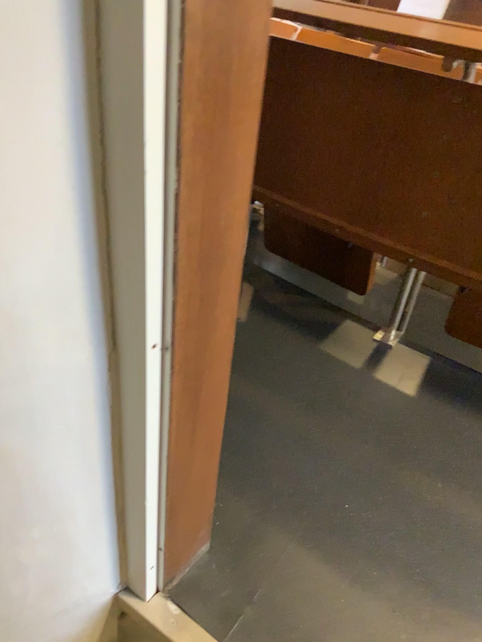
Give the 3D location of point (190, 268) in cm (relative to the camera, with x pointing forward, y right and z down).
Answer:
(53, -5, -5)

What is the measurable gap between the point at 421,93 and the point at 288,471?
85 cm

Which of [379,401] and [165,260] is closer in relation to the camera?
[165,260]

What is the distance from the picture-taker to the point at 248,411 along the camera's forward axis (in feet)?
4.02

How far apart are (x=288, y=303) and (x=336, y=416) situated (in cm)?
48

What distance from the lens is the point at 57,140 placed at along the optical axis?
435mm

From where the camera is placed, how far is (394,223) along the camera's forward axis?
1345mm

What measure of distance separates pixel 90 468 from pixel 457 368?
112 centimetres

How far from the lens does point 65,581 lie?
799 mm

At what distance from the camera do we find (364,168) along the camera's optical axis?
1322 millimetres

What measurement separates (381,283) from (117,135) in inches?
83.5

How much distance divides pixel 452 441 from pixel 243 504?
527 mm

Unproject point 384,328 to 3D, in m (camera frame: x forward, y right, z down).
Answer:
(1.61, 0.43, 0.04)

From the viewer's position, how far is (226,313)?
0.63 m

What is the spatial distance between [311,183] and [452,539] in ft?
3.03

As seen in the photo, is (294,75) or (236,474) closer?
(236,474)

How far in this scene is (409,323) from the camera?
206cm

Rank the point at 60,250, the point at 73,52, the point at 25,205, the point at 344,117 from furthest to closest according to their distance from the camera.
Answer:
the point at 344,117
the point at 60,250
the point at 25,205
the point at 73,52

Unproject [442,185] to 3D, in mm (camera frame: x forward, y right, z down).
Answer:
(1215, 458, -292)

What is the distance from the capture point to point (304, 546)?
0.96 meters

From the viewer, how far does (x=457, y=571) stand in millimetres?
959

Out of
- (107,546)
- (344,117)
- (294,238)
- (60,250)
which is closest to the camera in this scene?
(60,250)

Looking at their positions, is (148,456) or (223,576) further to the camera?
(223,576)
